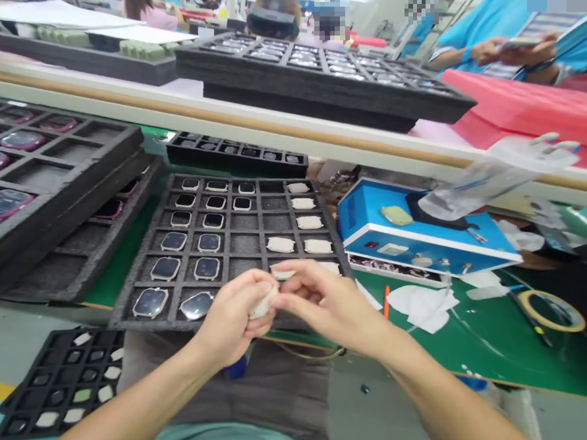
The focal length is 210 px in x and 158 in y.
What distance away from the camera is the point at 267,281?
23.9 centimetres

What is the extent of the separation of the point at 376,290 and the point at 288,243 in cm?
20.7

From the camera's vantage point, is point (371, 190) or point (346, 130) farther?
point (371, 190)

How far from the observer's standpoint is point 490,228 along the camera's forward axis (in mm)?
460

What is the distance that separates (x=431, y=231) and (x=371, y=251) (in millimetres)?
111

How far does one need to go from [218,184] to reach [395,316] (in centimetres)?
50.2

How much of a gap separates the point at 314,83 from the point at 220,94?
148mm

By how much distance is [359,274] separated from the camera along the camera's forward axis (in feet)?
1.433

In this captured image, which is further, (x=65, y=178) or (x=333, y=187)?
(x=333, y=187)

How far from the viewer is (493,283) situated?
21.68 inches

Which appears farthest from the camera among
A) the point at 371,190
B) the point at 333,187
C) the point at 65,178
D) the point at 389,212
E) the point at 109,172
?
the point at 333,187

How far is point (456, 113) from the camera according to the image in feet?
1.221

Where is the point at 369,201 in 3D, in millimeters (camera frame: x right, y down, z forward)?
(134, -44, 426)

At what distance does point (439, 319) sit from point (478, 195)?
286mm

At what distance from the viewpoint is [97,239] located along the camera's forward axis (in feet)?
0.889

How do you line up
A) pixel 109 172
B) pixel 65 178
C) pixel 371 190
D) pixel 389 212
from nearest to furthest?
1. pixel 65 178
2. pixel 109 172
3. pixel 389 212
4. pixel 371 190

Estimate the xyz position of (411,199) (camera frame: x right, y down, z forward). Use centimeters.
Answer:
(21.6, -4.9, 45.6)

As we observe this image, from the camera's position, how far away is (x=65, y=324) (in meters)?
0.691

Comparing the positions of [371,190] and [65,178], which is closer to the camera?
[65,178]

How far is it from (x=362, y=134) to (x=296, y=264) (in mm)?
267

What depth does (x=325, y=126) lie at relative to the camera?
1.089ft

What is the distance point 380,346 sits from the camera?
8.13 inches

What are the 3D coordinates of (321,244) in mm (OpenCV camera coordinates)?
(51, 63, 426)
